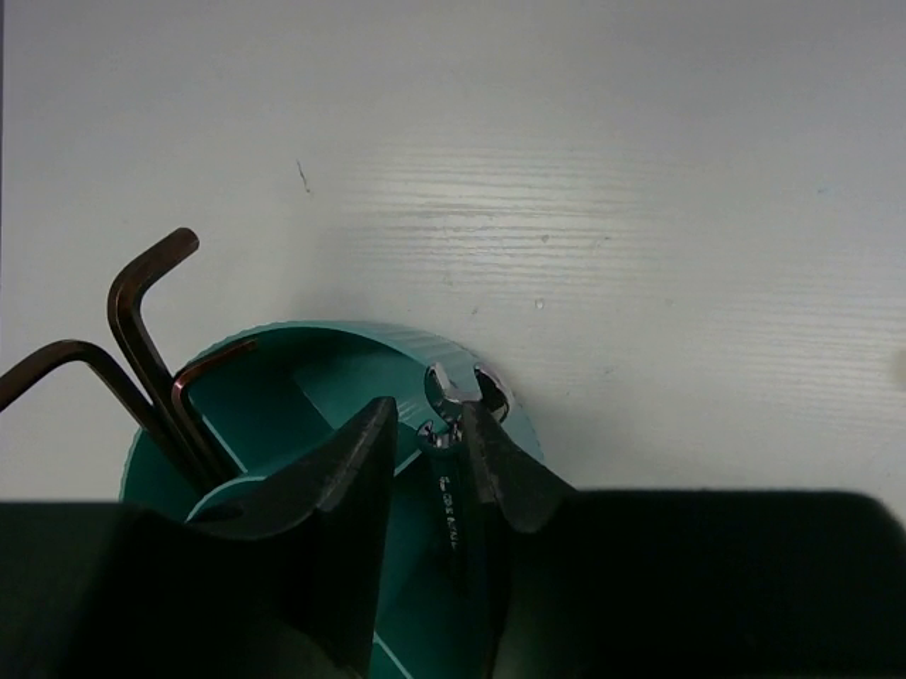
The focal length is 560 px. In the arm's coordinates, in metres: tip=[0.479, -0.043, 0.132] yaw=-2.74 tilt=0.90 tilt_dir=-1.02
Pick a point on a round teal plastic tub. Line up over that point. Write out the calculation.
Round teal plastic tub: at (327, 355)
Spot straight below the gripper: (430, 409)
Offset right in the picture ~ -0.071 m
Offset up in the picture ~ 0.014 m
Picture right, in the arm's axes = (cos(yaw), sin(yaw)) = (cos(-2.74), sin(-2.74)) = (-0.920, -0.391)
Picture up, in the arm's axes = (-sin(yaw), cos(yaw)) = (0.391, -0.920)
Move = offset right * picture right + offset up * picture up = -0.071 * (-0.920, -0.391) + 0.014 * (0.391, -0.920) = (0.071, 0.015) m
Target = tip + move = (0.479, -0.043) + (0.071, 0.015) = (0.550, -0.028) m
Distance to move = sqrt(0.071**2 + 0.015**2) = 0.073 m
Already lined up (within 0.02 m)? 0.073 >= 0.02, so no
